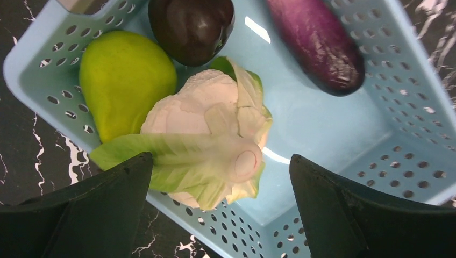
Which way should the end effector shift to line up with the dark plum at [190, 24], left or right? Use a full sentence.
Compared with the jaws, the dark plum at [190, 24] is off to the left.
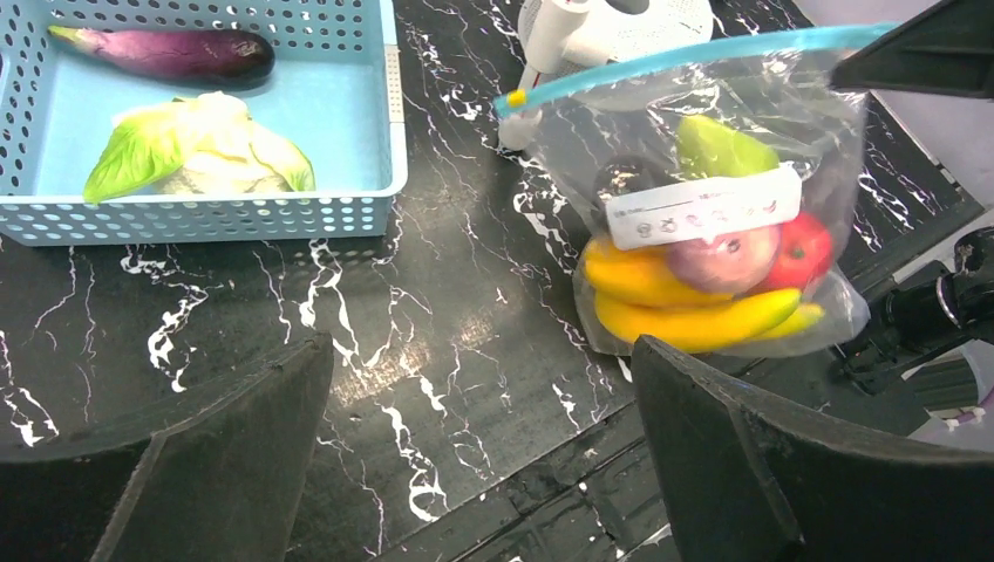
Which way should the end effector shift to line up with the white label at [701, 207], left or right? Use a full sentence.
Compared with the jaws, the white label at [701, 207] is off to the right.
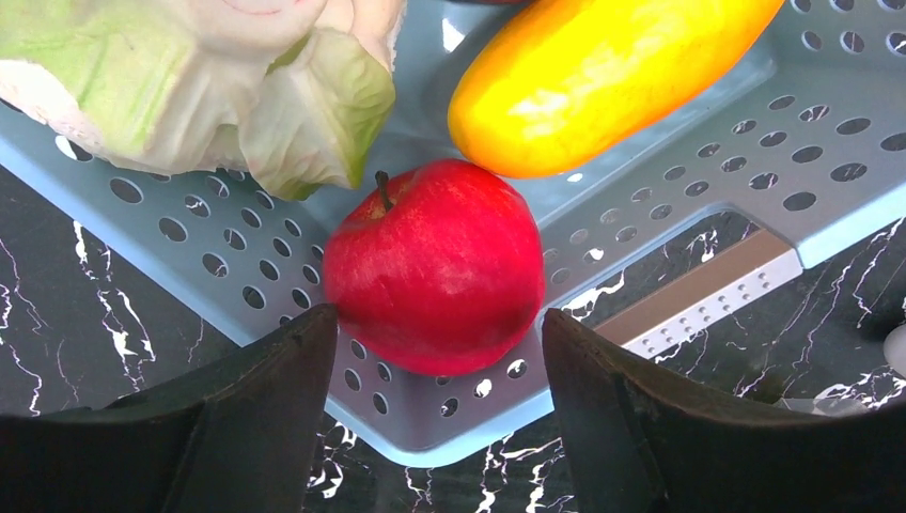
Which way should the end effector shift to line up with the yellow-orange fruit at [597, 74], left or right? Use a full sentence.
Compared with the jaws, the yellow-orange fruit at [597, 74] is off to the right.
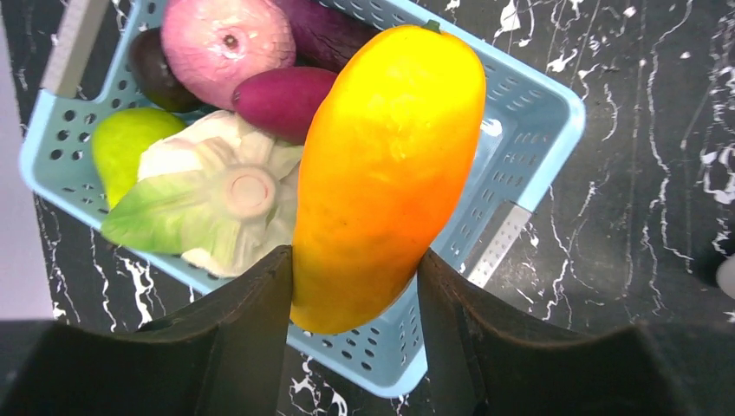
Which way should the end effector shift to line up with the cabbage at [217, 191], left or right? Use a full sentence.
Compared with the jaws, the cabbage at [217, 191] is off to the left.
